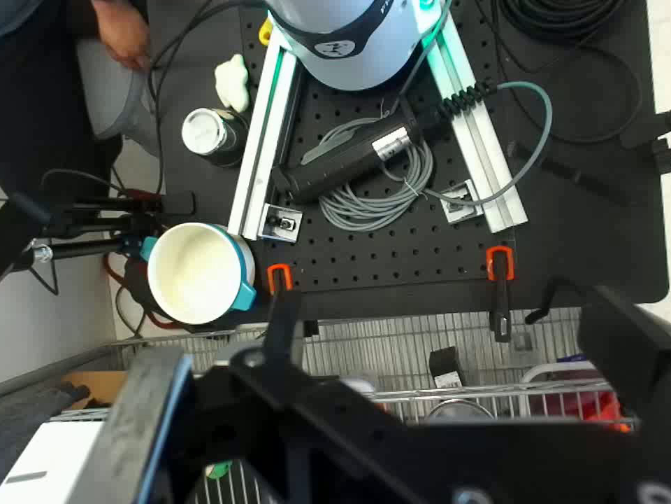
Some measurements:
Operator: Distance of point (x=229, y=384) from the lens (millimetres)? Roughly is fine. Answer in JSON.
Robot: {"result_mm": 112}
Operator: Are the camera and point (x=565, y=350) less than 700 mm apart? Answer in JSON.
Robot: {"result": false}
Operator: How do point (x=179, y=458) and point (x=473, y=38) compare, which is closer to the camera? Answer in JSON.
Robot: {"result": "point (x=179, y=458)"}
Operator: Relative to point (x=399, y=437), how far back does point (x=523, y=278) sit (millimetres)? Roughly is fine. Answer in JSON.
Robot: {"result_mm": 520}
